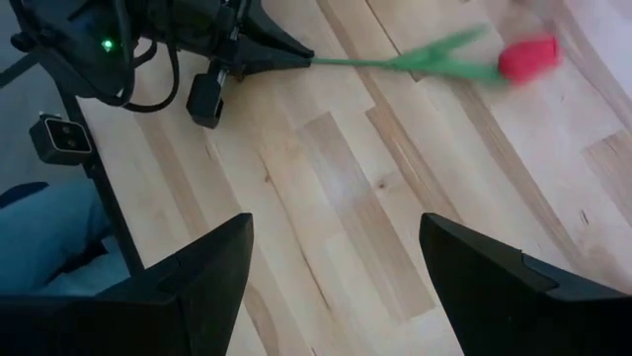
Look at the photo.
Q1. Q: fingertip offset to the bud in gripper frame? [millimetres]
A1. 182 mm right, then 55 mm up, then 213 mm forward.

